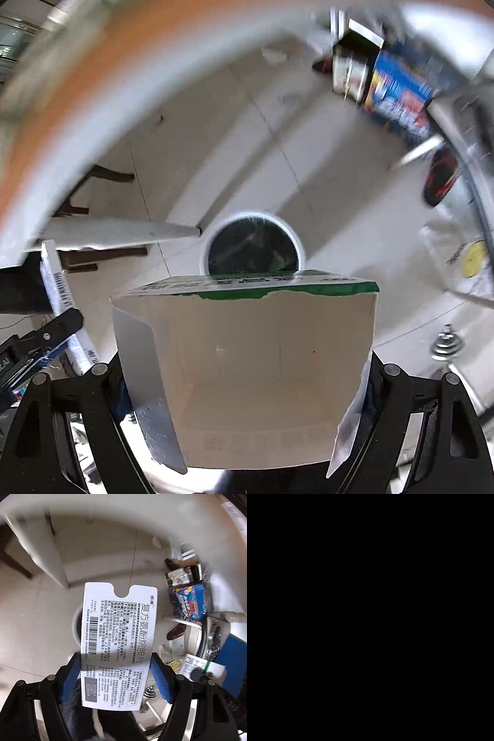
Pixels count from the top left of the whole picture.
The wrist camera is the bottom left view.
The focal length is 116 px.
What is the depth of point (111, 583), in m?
0.708
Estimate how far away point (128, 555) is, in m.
0.701
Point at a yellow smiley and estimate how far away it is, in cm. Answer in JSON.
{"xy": [176, 665], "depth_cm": 79.7}
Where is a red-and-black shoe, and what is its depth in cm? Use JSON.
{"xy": [176, 632], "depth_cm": 85.6}
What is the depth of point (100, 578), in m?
0.690
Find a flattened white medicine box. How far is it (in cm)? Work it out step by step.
Location: (117, 638)
Endpoints: (80, 644), (152, 650)
Span in the image = sqrt((152 - 80)**2 + (650 - 644)**2) = 72 px
Actual span ~ 7.3 cm
Depth = focal length * actual span / span in the image = 116 * 7.3 / 72 = 11.8 cm
